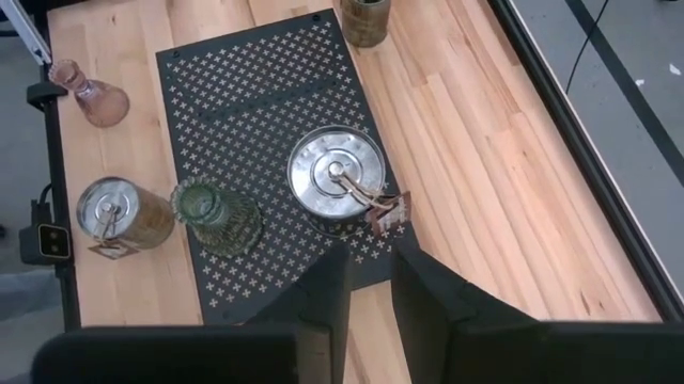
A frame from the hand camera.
Tell me the x, y and z of the paper tag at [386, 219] as seen from the camera, in m, with x right, y down, z forward.
=> (0.038, 0.020, 0.273)
